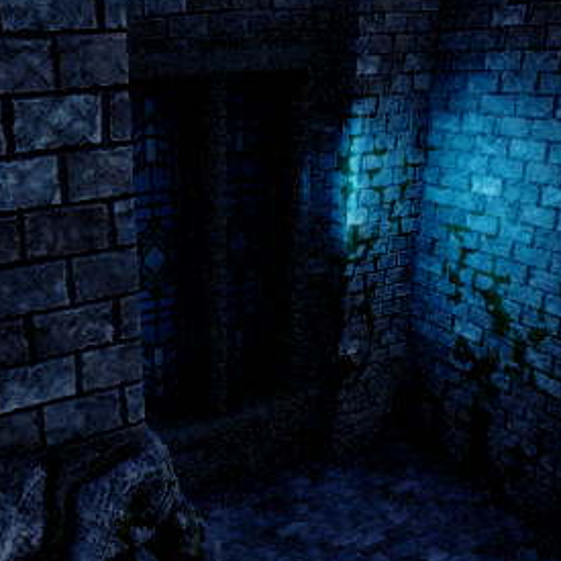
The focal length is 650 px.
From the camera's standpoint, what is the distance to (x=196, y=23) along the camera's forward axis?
5704 millimetres

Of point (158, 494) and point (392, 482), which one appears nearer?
point (158, 494)

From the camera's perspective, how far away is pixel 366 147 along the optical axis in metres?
6.86

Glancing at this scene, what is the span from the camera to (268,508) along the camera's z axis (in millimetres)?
7062

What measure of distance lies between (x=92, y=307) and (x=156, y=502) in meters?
0.88

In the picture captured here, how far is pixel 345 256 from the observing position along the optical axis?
7.17m

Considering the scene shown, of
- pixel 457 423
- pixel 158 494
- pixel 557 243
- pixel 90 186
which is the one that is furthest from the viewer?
pixel 457 423

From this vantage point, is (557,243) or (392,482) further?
(392,482)

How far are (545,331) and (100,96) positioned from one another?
5623 millimetres

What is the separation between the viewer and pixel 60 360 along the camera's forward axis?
7.55 ft

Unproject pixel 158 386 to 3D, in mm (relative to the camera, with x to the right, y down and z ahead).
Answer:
(-1367, 1156, 6984)

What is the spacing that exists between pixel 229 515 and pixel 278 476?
0.90 m

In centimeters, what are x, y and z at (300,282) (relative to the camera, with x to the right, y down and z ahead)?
(15, 2, 710)

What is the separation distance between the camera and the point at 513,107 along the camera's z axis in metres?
6.60

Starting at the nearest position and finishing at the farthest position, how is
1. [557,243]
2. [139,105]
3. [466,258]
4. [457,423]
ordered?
[139,105]
[557,243]
[466,258]
[457,423]

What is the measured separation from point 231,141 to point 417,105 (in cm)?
193

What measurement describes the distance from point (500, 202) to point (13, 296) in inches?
223

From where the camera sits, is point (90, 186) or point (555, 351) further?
point (555, 351)

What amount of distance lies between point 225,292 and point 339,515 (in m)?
2.64

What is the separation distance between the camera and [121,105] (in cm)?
217

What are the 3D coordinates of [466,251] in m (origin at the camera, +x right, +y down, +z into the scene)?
(1.82, -0.30, 7.32)

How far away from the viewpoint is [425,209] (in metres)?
7.65

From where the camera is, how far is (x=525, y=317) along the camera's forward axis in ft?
22.7
